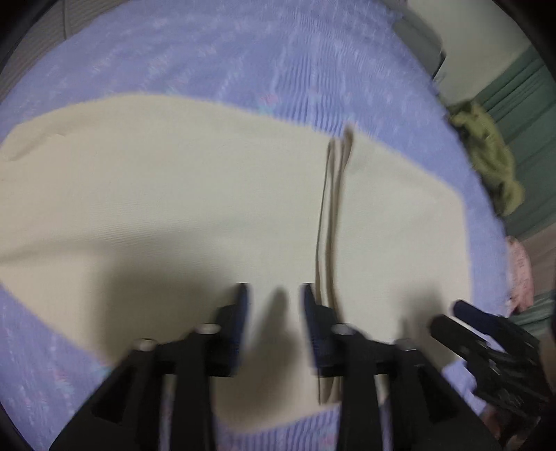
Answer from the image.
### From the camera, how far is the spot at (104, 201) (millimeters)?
Roughly 119 mm.

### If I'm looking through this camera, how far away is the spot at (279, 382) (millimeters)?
Roughly 123 mm from the viewpoint.

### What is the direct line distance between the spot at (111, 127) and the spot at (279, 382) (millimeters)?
Roughly 245 mm in a straight line.

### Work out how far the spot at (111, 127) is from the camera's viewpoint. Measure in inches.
The camera is 5.1 in from the spot at (111, 127).

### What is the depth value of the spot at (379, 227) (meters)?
The spot at (379, 227) sits about 0.186 m away.

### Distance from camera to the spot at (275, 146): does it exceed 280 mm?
No

